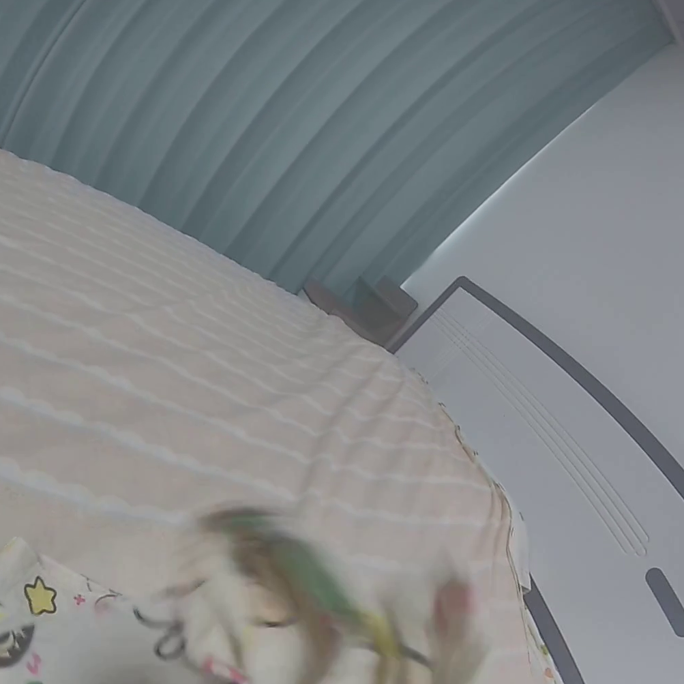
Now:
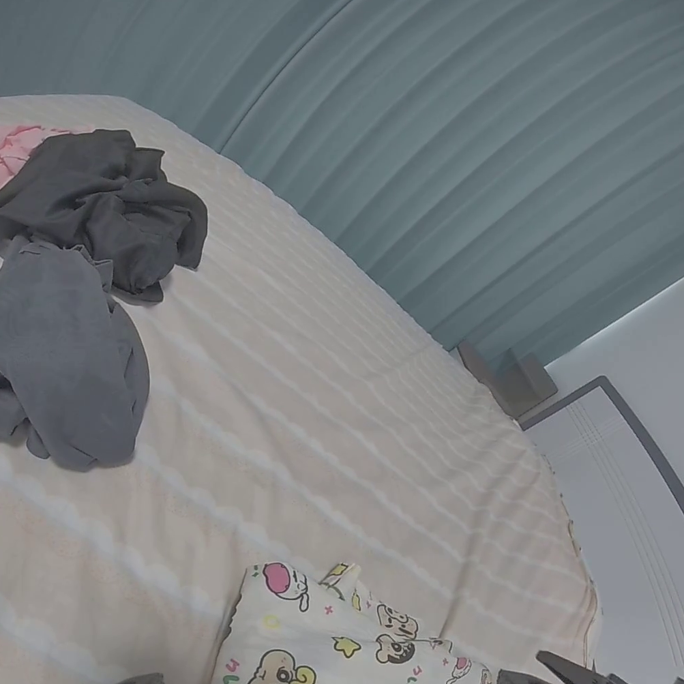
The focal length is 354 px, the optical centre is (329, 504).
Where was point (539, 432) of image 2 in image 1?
[407, 351]
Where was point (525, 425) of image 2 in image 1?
[392, 348]
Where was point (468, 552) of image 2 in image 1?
[306, 486]
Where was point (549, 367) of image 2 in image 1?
[406, 285]
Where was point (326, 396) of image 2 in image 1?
[50, 336]
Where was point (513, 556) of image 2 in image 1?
[384, 479]
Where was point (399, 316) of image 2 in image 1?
[211, 258]
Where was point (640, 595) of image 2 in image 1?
[560, 487]
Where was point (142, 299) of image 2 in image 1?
out of view
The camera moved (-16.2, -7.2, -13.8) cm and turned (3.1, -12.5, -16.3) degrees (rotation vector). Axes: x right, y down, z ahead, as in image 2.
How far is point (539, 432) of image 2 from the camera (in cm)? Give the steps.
In image 1: (407, 351)
Lens distortion: too large to triangulate
Depth ~ 132.8 cm
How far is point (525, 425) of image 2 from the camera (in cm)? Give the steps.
In image 1: (392, 348)
Lens distortion: too large to triangulate
Depth ~ 140.8 cm
